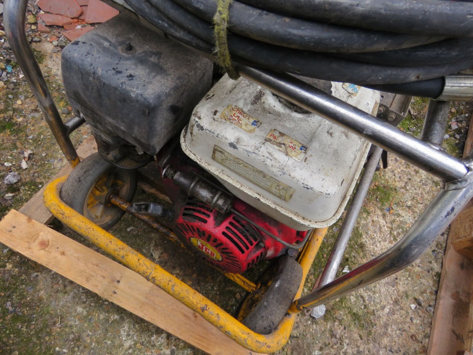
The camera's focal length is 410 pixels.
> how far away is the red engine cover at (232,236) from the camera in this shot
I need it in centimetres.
85.8 centimetres
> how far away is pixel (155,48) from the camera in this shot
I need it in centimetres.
75.4 centimetres
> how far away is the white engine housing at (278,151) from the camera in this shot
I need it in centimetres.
70.0 centimetres
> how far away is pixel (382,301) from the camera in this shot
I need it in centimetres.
127.0 centimetres
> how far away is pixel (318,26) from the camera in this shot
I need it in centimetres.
50.7 centimetres
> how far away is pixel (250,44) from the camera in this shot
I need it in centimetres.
55.0 centimetres
